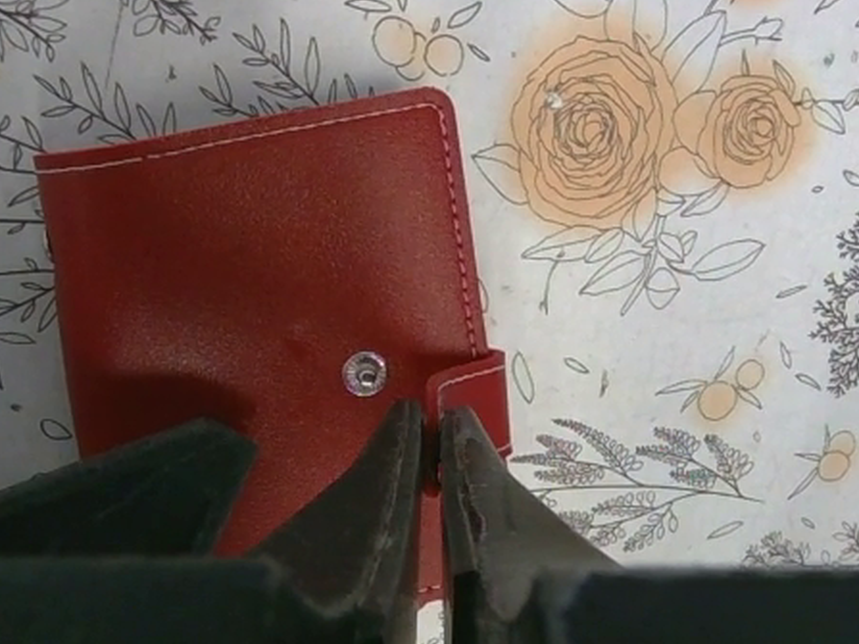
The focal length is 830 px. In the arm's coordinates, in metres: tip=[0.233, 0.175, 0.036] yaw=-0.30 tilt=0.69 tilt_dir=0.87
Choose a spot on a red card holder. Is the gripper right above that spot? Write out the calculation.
Red card holder: at (262, 247)
Going straight down, the gripper lands at: (407, 395)
Gap right in the picture ≈ -0.026 m
Gap up in the picture ≈ 0.031 m
Picture right, in the arm's axes = (cos(yaw), sin(yaw)) = (cos(-0.30), sin(-0.30)) = (0.955, -0.296)
Picture up, in the arm's axes = (-sin(yaw), cos(yaw)) = (0.296, 0.955)
Move = gap right × picture right + gap up × picture up = -0.026 × (0.955, -0.296) + 0.031 × (0.296, 0.955) = (-0.016, 0.037) m
Target = tip + move = (0.233, 0.175) + (-0.016, 0.037) = (0.217, 0.212) m
Length of the move = √((-0.016)² + 0.037²) = 0.040 m
Lined up (within 0.02 m)? 0.040 ≥ 0.02, so no
